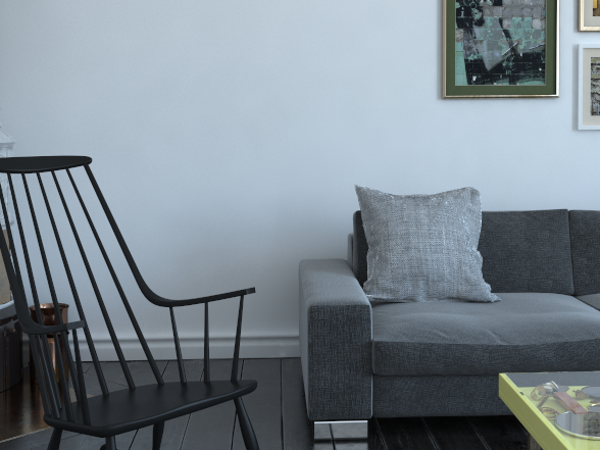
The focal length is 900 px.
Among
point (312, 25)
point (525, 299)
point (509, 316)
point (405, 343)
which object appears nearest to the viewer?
point (405, 343)

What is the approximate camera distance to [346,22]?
4138mm

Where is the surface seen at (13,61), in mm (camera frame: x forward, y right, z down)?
(4115, -1309, -749)

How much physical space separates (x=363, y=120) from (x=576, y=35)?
1092mm

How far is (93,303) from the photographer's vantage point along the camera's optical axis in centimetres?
425

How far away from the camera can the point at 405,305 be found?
3.52 m

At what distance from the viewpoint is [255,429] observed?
331cm

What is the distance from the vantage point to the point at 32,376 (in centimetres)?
392

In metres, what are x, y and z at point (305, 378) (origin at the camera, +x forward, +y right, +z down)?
(3.32, 0.02, 0.55)

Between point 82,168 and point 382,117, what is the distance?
1413mm

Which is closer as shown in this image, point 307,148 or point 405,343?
point 405,343

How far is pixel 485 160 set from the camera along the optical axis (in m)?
4.23

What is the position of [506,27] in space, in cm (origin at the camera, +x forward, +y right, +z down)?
(416, 98, -93)

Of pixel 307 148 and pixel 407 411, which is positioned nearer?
pixel 407 411

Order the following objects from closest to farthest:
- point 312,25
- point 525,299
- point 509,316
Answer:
point 509,316 → point 525,299 → point 312,25

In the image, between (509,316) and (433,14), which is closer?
(509,316)

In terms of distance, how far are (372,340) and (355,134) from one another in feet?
4.41

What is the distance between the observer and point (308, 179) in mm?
4217

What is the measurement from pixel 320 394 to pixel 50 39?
6.93 feet

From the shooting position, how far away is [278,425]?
336 centimetres

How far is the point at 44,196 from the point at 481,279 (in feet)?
5.65

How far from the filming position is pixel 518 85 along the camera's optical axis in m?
4.18

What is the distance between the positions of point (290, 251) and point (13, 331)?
1.26 metres
